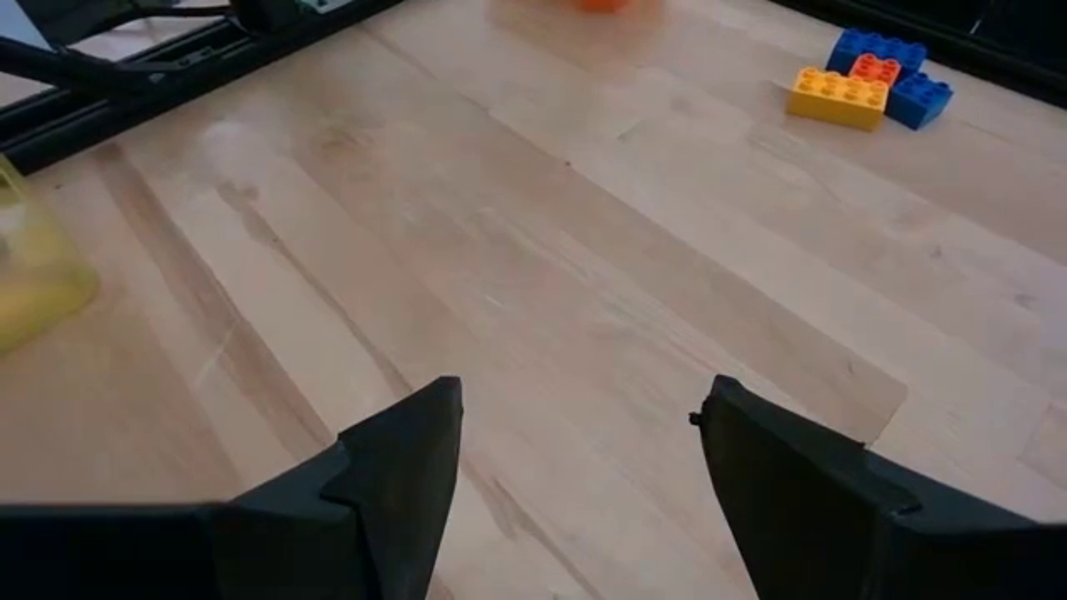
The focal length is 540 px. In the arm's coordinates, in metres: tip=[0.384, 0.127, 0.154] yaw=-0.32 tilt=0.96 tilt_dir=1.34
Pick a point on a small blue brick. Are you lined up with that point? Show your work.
Small blue brick: pixel (921, 97)
Where the gripper would land if it went straight down: (601, 546)
Gap right in the image ≈ 0.249 m
Gap up in the image ≈ 0.294 m
Image right, in the arm's axes = (cos(yaw), sin(yaw)) = (cos(-0.32), sin(-0.32)) = (0.949, -0.315)
Image up, in the arm's axes = (-sin(yaw), cos(yaw)) = (0.315, 0.949)
Move = gap right * image right + gap up * image up = 0.249 * (0.949, -0.315) + 0.294 * (0.315, 0.949) = (0.329, 0.201) m
Target = tip + move = (0.384, 0.127) + (0.329, 0.201) = (0.713, 0.328) m
Distance to move = sqrt(0.329^2 + 0.201^2) = 0.386 m
Lined up (within 0.02 m)? 0.386 >= 0.02, so no
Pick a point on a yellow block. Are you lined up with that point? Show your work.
Yellow block: pixel (836, 99)
Where the gripper would land if it went straight down: (601, 546)
Gap right in the image ≈ 0.190 m
Gap up in the image ≈ 0.299 m
Image right, in the arm's axes = (cos(yaw), sin(yaw)) = (cos(-0.32), sin(-0.32)) = (0.949, -0.315)
Image up, in the arm's axes = (-sin(yaw), cos(yaw)) = (0.315, 0.949)
Move = gap right * image right + gap up * image up = 0.190 * (0.949, -0.315) + 0.299 * (0.315, 0.949) = (0.274, 0.224) m
Target = tip + move = (0.384, 0.127) + (0.274, 0.224) = (0.658, 0.351) m
Distance to move = sqrt(0.274^2 + 0.224^2) = 0.354 m
Lined up (within 0.02 m)? 0.354 >= 0.02, so no
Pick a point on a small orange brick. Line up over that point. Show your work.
Small orange brick: pixel (876, 69)
Where the gripper would land if it went straight down: (601, 546)
Gap right in the image ≈ 0.230 m
Gap up in the image ≈ 0.332 m
Image right, in the arm's axes = (cos(yaw), sin(yaw)) = (cos(-0.32), sin(-0.32)) = (0.949, -0.315)
Image up, in the arm's axes = (-sin(yaw), cos(yaw)) = (0.315, 0.949)
Move = gap right * image right + gap up * image up = 0.230 * (0.949, -0.315) + 0.332 * (0.315, 0.949) = (0.323, 0.243) m
Target = tip + move = (0.384, 0.127) + (0.323, 0.243) = (0.707, 0.370) m
Distance to move = sqrt(0.323^2 + 0.243^2) = 0.404 m
Lined up before moving (within 0.02 m)? 0.404 >= 0.02, so no
